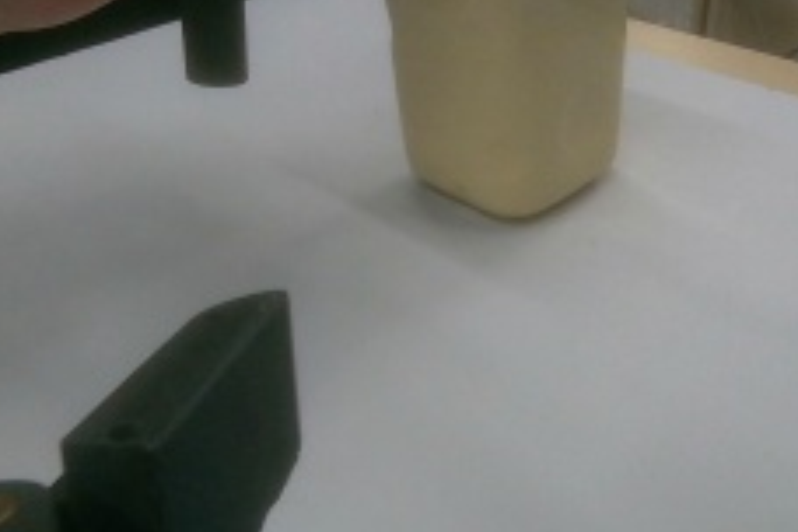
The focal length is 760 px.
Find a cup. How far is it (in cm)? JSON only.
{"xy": [509, 22], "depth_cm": 27.9}
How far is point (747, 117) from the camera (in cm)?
40.8
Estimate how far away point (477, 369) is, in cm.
26.9
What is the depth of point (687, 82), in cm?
44.6
